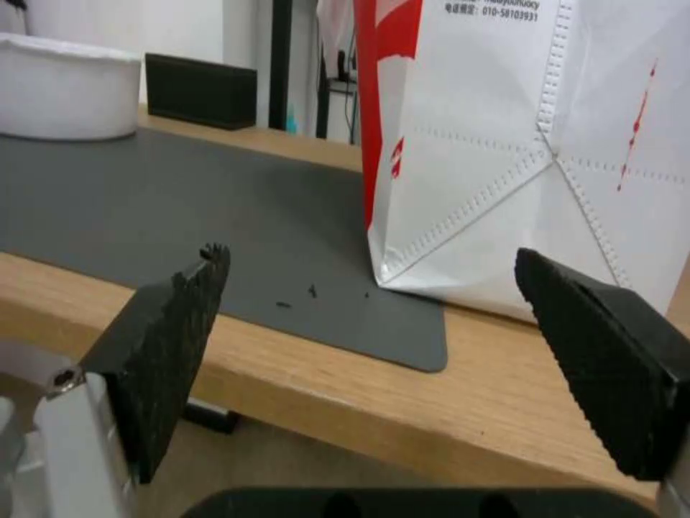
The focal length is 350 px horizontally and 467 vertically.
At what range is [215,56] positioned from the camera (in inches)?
32.79

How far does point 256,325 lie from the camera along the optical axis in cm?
22.7

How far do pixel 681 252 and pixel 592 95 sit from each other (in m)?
0.104

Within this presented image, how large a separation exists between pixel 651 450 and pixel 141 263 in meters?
0.293

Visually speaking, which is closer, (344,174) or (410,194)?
(410,194)

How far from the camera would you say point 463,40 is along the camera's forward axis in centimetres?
23.1

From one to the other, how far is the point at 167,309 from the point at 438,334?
197mm

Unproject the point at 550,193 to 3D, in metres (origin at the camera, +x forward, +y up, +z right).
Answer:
(0.235, 0.034, 0.140)

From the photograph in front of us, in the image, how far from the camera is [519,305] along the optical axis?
257 millimetres

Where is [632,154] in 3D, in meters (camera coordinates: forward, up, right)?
(0.221, 0.051, 0.185)

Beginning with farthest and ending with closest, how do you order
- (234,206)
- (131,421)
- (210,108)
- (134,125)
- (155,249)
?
(210,108)
(134,125)
(234,206)
(155,249)
(131,421)

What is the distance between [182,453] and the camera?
1.103m

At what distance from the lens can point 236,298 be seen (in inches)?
9.62

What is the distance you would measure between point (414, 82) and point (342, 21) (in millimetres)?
131

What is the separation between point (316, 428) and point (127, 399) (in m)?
0.139

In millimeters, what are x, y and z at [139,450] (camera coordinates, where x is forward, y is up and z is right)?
(73, -30, -43)

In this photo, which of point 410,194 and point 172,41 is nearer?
point 410,194

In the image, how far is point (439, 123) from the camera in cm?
24.5

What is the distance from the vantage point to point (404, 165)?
25.7 cm

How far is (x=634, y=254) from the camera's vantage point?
235mm

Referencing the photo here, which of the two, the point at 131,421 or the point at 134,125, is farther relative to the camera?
the point at 134,125

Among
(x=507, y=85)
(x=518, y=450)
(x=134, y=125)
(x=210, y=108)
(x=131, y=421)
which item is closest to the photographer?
(x=131, y=421)

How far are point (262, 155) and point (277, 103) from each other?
0.437 m
